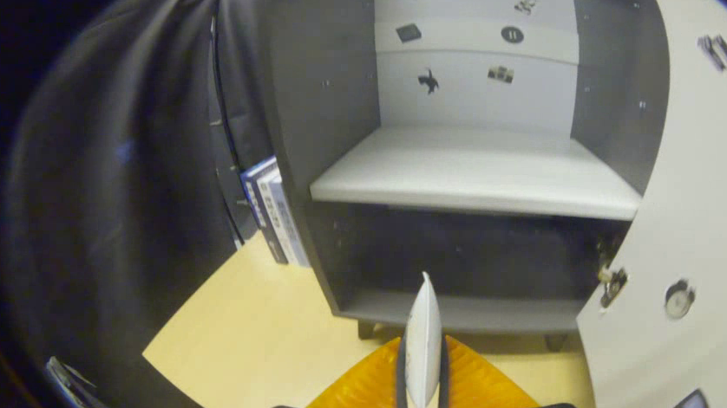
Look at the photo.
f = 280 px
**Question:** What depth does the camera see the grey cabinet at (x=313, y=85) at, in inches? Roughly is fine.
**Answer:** Approx. 11 inches

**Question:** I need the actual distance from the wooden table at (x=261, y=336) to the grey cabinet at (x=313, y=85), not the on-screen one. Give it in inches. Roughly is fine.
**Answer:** Approx. 20 inches

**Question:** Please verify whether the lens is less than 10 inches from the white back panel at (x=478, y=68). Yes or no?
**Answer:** No

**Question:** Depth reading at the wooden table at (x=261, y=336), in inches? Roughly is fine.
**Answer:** Approx. 19 inches

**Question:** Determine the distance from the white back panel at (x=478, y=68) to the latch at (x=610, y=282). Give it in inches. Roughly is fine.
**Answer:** Approx. 16 inches

